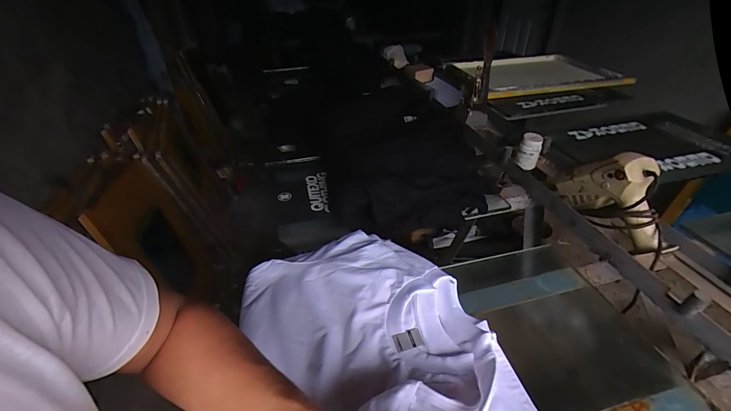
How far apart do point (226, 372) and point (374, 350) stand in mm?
253

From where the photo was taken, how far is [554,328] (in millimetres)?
1618

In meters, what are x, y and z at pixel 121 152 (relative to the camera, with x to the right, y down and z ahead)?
(-1.029, -0.224, 1.406)

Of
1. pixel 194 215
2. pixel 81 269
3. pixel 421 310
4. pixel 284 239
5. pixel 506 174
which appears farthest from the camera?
pixel 194 215

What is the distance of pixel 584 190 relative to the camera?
860 millimetres

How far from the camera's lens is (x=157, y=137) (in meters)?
1.570

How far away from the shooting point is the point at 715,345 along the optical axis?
56.2cm

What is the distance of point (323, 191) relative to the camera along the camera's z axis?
97.3 centimetres

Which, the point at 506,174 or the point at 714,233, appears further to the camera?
the point at 506,174

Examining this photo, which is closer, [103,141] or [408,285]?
[408,285]

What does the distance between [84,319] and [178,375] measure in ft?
0.387

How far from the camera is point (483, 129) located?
1.483 metres

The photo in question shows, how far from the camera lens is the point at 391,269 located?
0.602 metres

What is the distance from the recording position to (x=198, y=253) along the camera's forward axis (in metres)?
1.765

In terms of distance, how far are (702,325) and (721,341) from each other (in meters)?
0.031

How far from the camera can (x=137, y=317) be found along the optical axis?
0.280m

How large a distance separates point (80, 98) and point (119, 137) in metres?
0.246

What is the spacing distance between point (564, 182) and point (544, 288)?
0.382 m

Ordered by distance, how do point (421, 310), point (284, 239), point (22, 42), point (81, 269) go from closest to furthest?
point (81, 269)
point (421, 310)
point (284, 239)
point (22, 42)

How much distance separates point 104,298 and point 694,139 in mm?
1841

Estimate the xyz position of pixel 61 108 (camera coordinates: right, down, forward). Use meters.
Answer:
(-1.210, -0.385, 1.330)

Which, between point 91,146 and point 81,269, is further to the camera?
point 91,146

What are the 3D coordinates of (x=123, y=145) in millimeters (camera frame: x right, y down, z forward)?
(-1059, -262, 1458)
